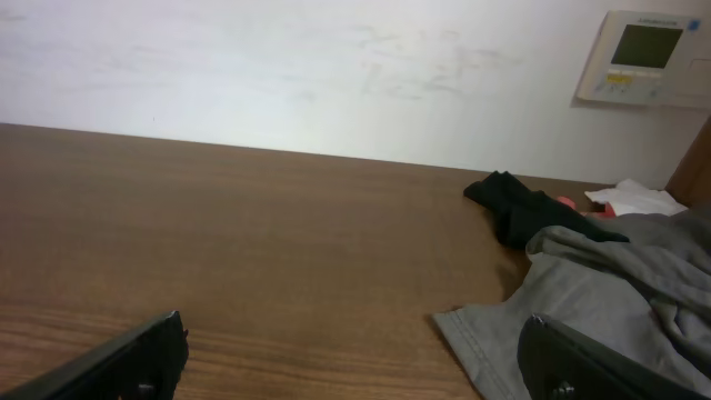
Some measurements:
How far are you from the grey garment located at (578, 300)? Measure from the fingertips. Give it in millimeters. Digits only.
287

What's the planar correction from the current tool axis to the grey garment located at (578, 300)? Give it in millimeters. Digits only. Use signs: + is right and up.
190, -133

